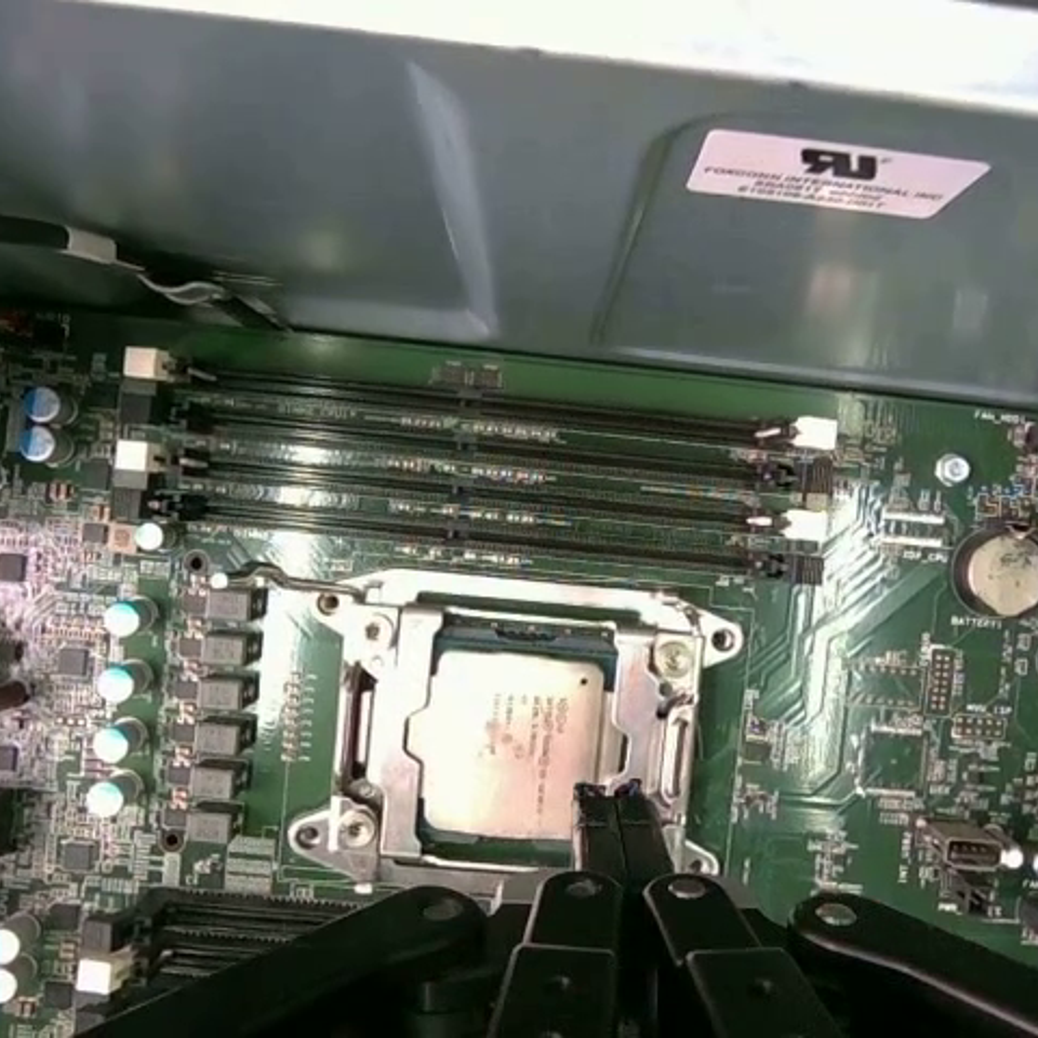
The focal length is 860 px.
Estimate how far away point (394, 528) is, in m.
0.205
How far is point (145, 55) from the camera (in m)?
0.090
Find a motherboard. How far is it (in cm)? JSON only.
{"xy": [273, 628], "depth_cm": 20.5}
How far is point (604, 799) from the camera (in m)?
0.160
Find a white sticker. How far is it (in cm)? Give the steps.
Pixel: (829, 174)
Edge pixels: (700, 159), (964, 191)
Apparent size = √((964 − 700)² + (191 − 159)²) = 266 px
True size ≈ 3.0 cm
Depth = focal length × true size / apparent size = 860 × 3.0 / 266 = 9.7 cm
